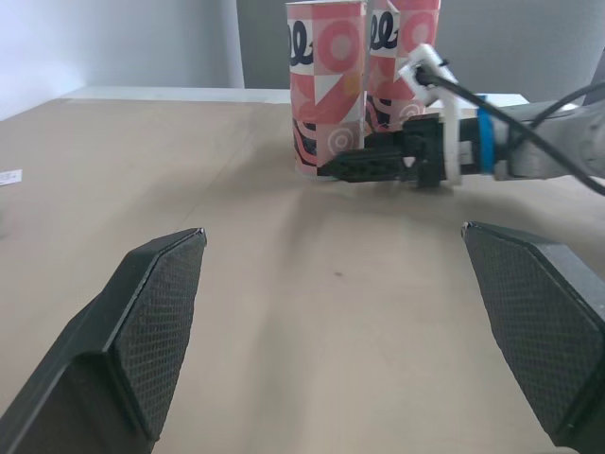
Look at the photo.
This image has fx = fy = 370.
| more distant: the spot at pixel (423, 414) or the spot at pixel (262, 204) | spot at pixel (262, 204) |
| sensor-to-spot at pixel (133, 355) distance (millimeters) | 61 |
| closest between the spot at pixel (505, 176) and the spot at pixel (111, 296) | spot at pixel (111, 296) |
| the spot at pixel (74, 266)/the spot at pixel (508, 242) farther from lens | spot at pixel (74, 266) |
